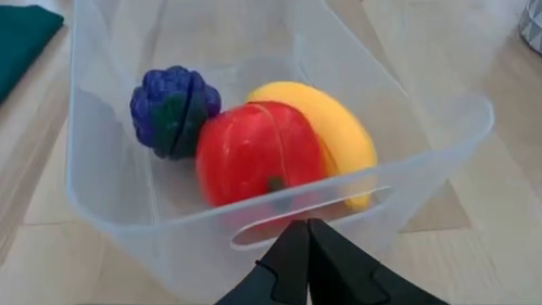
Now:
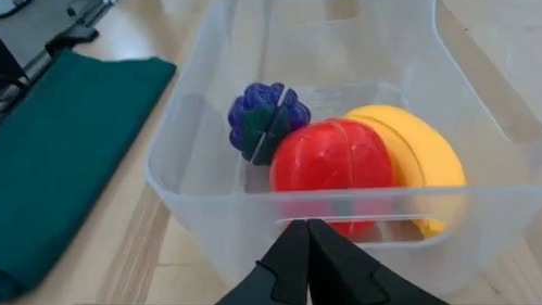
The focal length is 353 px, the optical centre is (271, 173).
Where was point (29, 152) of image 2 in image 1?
out of view
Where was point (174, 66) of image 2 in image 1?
[60, 18]
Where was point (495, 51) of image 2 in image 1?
[380, 21]
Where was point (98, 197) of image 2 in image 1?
out of view
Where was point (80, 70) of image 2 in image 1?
out of view
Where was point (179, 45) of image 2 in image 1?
out of view
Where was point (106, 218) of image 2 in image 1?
out of view
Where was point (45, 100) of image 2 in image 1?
out of view
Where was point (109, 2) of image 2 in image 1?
out of view
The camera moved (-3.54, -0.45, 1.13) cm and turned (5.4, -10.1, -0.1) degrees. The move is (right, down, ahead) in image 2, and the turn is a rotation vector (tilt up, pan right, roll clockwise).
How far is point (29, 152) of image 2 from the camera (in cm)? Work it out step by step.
In image 1: out of view, so can't triangulate
Depth ≈ 25.0 cm
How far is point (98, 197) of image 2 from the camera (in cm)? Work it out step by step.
In image 1: out of view, so can't triangulate
Depth ≈ 22.7 cm
